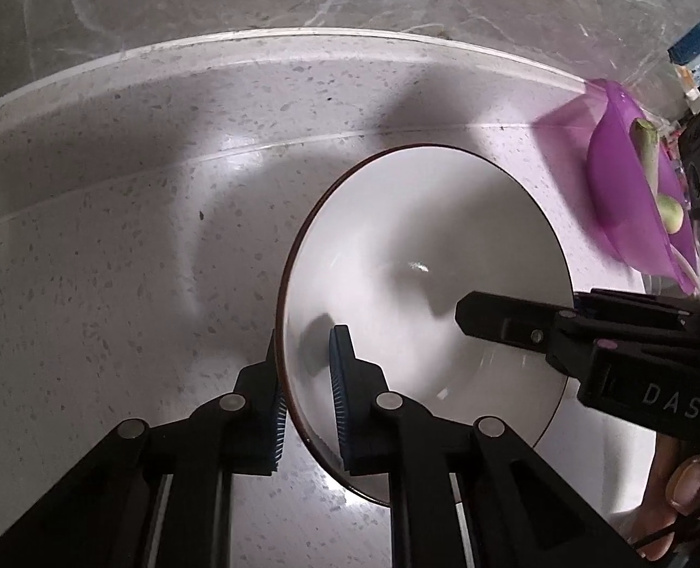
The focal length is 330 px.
Give me the range from the camera to the raised counter lip @ [265, 42].
1. 4 inches 2. 2 inches 3. 3 inches
1. 4 inches

From the speckled white counter @ [78, 285], how far is the raised counter lip @ [265, 42]?
1. 6 inches 2. 10 inches
1. 6 inches

Depth to the speckled white counter @ [78, 285], please.
1. 10 inches 2. 5 inches
2. 5 inches

Does the white bowl @ [428, 240] sit beyond the 4 inches mark from the camera?
1. No 2. Yes
2. Yes

is the spot at pixel [307, 124] closer than 20 inches to the camera
1. Yes 2. No
1. Yes

